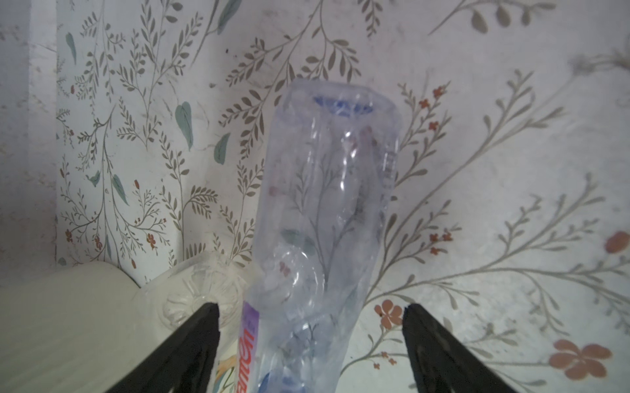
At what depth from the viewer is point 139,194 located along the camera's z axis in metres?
0.21

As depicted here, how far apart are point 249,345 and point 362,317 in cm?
6.7

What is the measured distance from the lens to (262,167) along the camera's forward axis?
0.470ft

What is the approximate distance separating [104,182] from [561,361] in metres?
0.36

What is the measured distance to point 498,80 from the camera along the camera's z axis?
8.9 cm

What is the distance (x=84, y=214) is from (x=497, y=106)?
1.278 feet

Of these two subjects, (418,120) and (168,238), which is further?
(168,238)

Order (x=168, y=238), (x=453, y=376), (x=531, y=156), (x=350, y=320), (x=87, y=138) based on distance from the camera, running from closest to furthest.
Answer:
(x=453, y=376) < (x=531, y=156) < (x=350, y=320) < (x=168, y=238) < (x=87, y=138)

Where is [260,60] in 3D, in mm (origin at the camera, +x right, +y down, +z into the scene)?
(-32, -74, 132)

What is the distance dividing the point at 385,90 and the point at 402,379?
0.15 meters

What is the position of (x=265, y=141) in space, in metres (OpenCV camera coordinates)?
(-0.031, -0.030, 0.139)

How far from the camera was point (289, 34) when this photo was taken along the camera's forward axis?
4.80 inches

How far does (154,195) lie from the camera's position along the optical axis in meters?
0.20

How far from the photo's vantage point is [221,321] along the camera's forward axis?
11.9 centimetres

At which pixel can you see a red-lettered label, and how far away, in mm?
(248, 347), 98 mm

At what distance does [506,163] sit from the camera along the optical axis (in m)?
0.09

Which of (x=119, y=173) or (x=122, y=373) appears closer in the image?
(x=122, y=373)

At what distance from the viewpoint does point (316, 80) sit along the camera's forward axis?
11.9 cm
